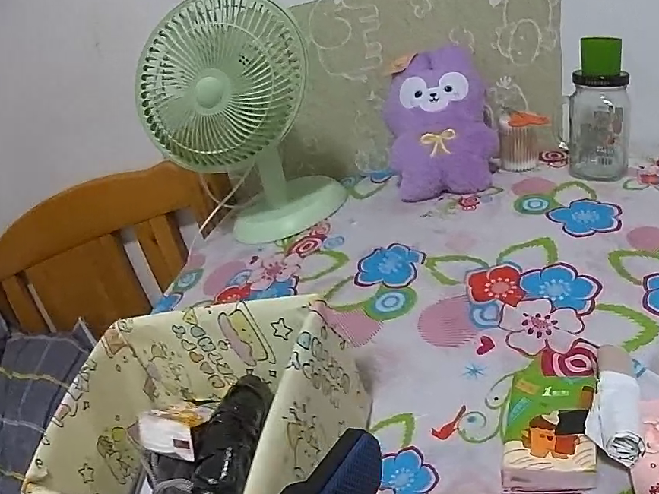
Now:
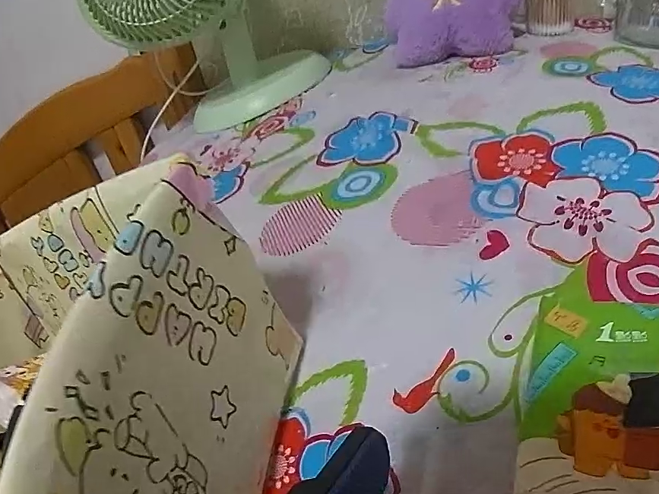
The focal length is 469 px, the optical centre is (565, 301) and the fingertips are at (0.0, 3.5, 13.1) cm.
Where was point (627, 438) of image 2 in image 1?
[556, 440]
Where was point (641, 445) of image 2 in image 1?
[563, 443]
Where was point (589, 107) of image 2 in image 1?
[547, 242]
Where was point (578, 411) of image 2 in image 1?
[532, 429]
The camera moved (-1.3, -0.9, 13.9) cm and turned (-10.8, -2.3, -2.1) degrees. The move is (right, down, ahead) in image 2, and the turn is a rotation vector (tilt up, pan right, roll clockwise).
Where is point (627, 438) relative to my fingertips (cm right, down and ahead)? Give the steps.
In image 1: (556, 440)
Lens distortion: small
With the camera's turn undone = (556, 440) rotated by (10.8, 2.3, 2.1) degrees = (572, 348)
Disparity in y = 348 - 438 = -90 px
Pixels from centre = 348 - 301 = 47 px
Depth = (focal length * move down - pixels from centre * move ahead) / disparity = (469 * (-0.9) - 47 * 13.9) / (-90) = (-422.1 - 653.3) / (-90) = -1075.4 / (-90) = 11.9 cm
Right of the camera = (x - centre x) * depth / focal length = (627 - 565) * 11.9 / 469 = 1.6 cm
Down from the camera = (y - centre y) * depth / focal length = (438 - 301) * 11.9 / 469 = 3.5 cm
Offset = (right, down, depth) - fingertips = (1.6, 3.5, 11.9) - (0.0, 3.5, 13.1) = (1.6, 0.0, -1.2) cm
Between the fingers? yes
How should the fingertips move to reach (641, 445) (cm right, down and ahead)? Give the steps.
In image 1: (563, 443)
Lens distortion: small
With the camera's turn undone = (563, 443) rotated by (10.8, 2.3, 2.1) degrees = (578, 351)
Disparity in y = 351 - 445 = -94 px
Pixels from centre = 351 - 301 = 50 px
Depth = (focal length * move down - pixels from centre * move ahead) / disparity = (469 * (-0.9) - 50 * 13.9) / (-94) = (-422.1 - 695) / (-94) = -1117.1 / (-94) = 11.9 cm
Right of the camera ~ 2.0 cm
Down from the camera ~ 3.8 cm
Offset = (right, down, depth) - fingertips = (2.0, 3.8, 11.9) - (0.0, 3.5, 13.1) = (2.0, 0.3, -1.2) cm
Between the fingers? maybe
